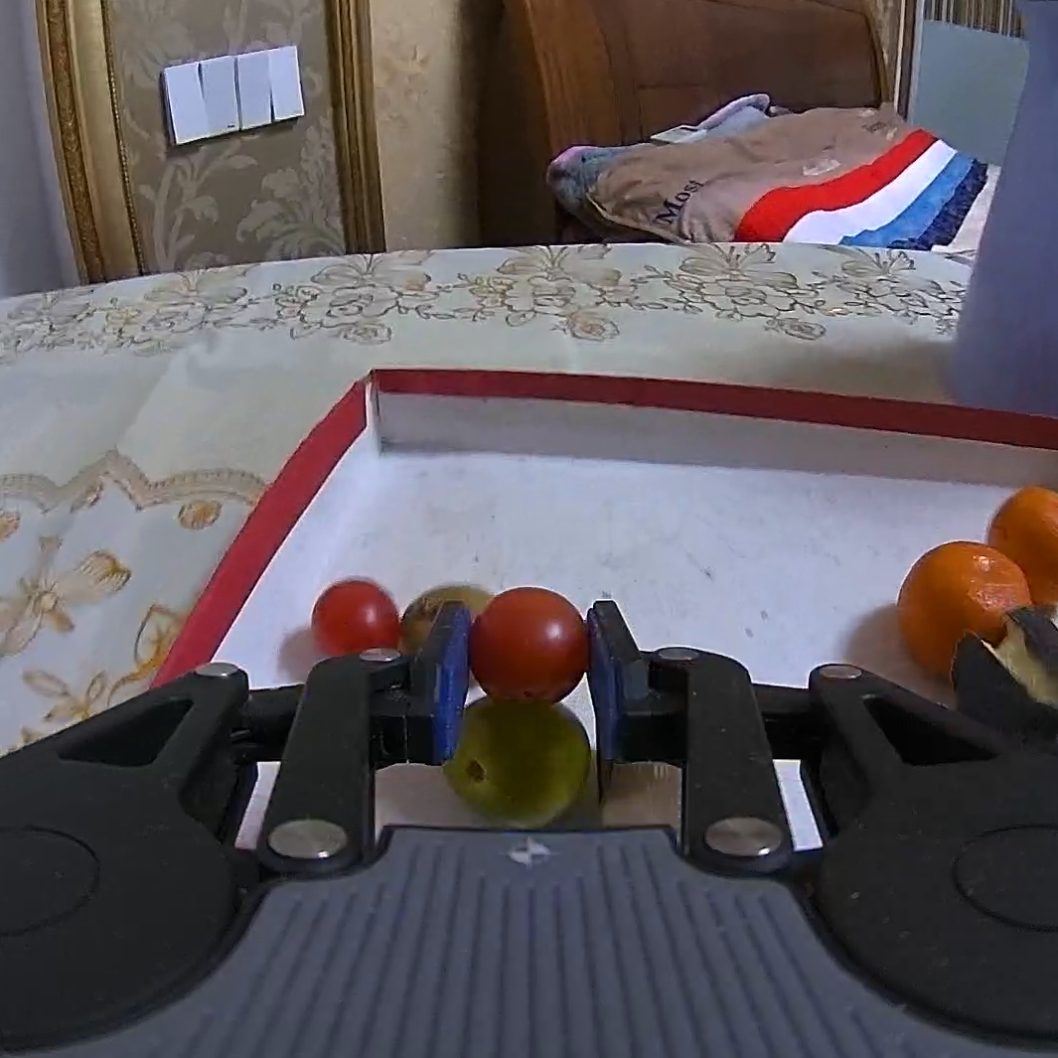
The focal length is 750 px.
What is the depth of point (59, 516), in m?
0.27
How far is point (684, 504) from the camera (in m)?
0.27
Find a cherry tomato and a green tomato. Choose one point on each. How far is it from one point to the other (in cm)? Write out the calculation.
Cherry tomato: pixel (526, 643), depth ≈ 13.6 cm
Green tomato: pixel (521, 764), depth ≈ 15.4 cm
Offset in the image plane ≈ 3.4 cm
Depth offset = 15.4 - 13.6 = 1.8 cm
Distance = √(offset in the image plane² + depth offset²) = √(3.4² + 1.8²) = 3.8 cm
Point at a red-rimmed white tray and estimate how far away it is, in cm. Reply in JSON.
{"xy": [758, 527], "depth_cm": 26.0}
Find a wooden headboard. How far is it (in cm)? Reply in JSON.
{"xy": [631, 34], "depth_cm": 115.3}
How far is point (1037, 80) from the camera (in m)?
0.26
